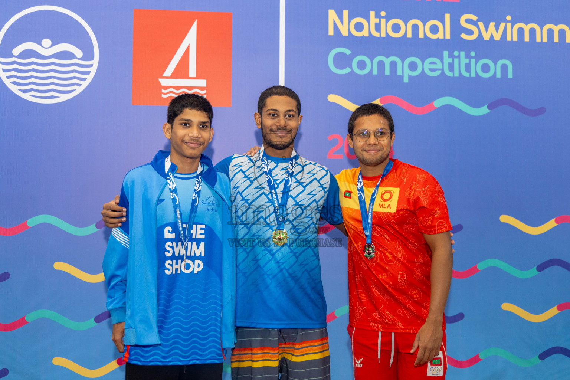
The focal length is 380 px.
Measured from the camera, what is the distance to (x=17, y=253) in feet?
9.13

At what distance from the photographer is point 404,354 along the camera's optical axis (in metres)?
1.86

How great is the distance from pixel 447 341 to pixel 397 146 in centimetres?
159

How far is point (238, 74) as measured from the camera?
291 centimetres

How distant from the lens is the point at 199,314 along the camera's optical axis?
1.74 meters

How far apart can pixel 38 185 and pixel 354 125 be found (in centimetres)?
236

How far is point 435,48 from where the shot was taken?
304 centimetres

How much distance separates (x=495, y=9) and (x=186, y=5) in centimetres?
247

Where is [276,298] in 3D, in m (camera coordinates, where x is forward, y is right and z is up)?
(1.90, -0.04, -0.54)

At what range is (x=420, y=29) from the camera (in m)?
3.03

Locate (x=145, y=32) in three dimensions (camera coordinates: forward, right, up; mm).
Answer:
(2852, -1048, 1185)

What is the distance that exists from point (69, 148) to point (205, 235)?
171cm

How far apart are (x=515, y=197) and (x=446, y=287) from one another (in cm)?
173

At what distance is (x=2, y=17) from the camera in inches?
110

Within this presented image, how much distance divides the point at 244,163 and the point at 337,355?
177 cm

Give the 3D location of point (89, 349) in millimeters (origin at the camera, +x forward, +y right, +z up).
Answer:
(2795, -1437, -1178)

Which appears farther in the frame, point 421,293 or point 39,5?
point 39,5

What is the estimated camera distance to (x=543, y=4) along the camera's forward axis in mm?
3125

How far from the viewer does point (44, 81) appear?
2.83m

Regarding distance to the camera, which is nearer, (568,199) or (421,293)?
(421,293)
